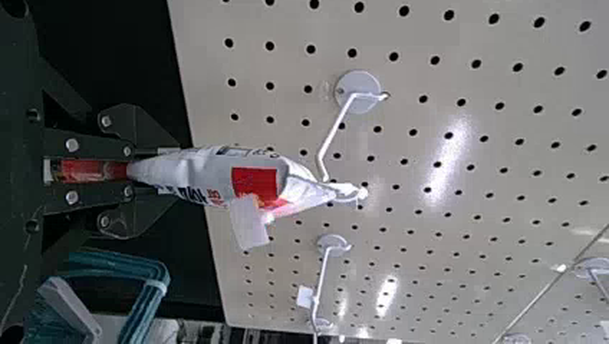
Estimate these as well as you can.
Prompt: The spot at pixel (385, 318) vs the spot at pixel (506, 80): is the first one farther from the camera?
Response: Yes.

Prompt: The spot at pixel (325, 43) vs the spot at pixel (328, 162): is the first one farther from the camera?
Response: No.

Prompt: The spot at pixel (430, 293) vs the spot at pixel (516, 162): is the first one farther from the camera?
Response: Yes.

Prompt: What depth would a depth sensor at the camera report for the spot at pixel (568, 321) (meters)? Leave out the unit.
Response: 0.401

Prompt: Q: distance between the spot at pixel (385, 318) and the spot at pixel (325, 43) (meters)? Leave out the unit.
Response: 0.375

